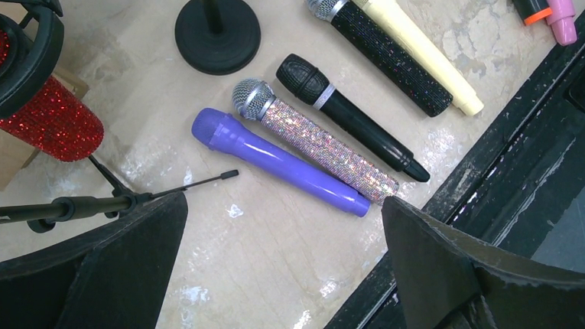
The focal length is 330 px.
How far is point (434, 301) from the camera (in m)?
0.092
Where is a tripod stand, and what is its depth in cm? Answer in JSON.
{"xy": [67, 208], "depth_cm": 25.1}
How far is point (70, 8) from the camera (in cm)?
42.1
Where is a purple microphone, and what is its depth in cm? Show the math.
Pixel: (220, 131)
Opposite edges: (195, 120), (368, 200)
Apparent size = √((368 − 195)² + (200 − 120)²) = 191 px
Real size ≈ 22.9 cm
Distance = focal length × real size / apparent size = 330 × 22.9 / 191 = 39.6 cm
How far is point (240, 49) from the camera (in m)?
0.422
